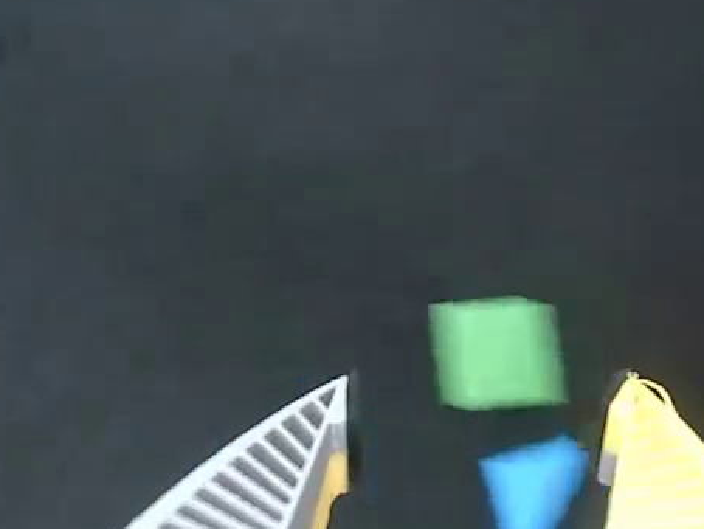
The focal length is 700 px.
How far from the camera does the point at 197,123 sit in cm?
25.3

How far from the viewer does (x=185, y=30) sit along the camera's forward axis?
25.8cm

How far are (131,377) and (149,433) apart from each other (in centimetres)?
1.9

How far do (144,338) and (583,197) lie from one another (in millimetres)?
163

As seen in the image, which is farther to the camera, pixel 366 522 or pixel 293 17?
pixel 293 17

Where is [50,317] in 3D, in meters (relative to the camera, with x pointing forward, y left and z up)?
(0.239, 0.099, -0.018)

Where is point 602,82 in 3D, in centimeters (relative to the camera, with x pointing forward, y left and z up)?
(26.5, -9.4, 6.8)

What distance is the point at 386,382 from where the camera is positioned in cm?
24.2

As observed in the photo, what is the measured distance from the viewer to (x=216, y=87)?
0.838ft

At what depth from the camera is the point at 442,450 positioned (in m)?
0.239

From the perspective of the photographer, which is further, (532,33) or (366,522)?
(532,33)

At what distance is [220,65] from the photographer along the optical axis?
10.11 inches

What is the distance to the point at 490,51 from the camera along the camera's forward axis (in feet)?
0.867

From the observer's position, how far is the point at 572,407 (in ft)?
0.803

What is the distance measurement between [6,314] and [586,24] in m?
0.231

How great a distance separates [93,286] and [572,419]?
171 mm

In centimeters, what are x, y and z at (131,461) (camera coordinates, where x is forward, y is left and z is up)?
(23.3, 7.2, -6.5)

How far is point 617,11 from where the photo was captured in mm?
270

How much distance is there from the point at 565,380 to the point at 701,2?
0.157 m

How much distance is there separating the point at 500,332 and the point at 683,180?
9.5 cm
